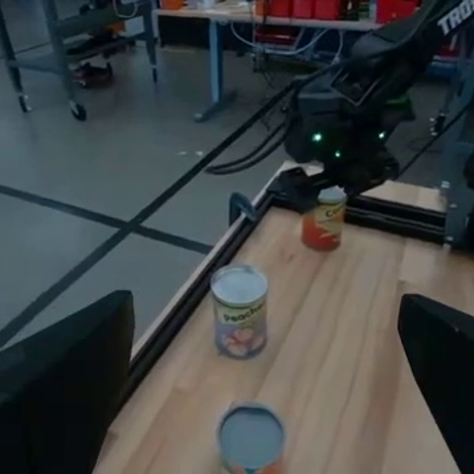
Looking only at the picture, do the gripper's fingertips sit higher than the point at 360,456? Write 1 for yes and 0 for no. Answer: 1
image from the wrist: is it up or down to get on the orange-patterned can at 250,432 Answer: Down
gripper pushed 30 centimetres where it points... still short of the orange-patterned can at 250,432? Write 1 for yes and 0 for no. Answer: 0
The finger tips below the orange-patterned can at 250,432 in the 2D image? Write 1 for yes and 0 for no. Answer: 0
